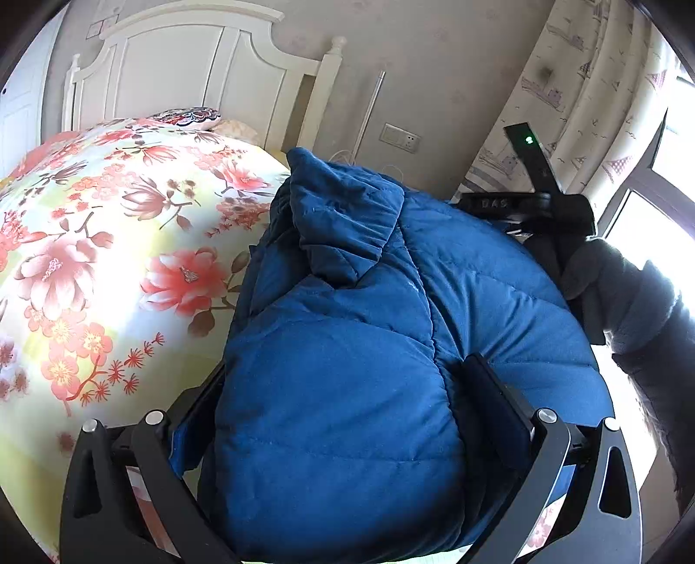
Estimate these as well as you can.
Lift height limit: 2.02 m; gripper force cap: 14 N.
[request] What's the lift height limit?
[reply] The lift height limit is 2.02 m.
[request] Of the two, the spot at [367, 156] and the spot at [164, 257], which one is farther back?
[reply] the spot at [367, 156]
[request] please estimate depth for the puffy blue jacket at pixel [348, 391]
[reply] 7.9 centimeters
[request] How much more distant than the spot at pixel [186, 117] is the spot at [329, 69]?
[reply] 16.0 centimeters
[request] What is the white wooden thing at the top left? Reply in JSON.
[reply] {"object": "headboard"}
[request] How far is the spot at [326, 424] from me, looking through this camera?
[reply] 7.1 centimeters
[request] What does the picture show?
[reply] A gripper's two black jaws are around a quilted blue padded garment beside a bed with floral bedding, while a gloved hand holds a black device on the right.
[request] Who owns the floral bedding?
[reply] Can't tell from the photo.
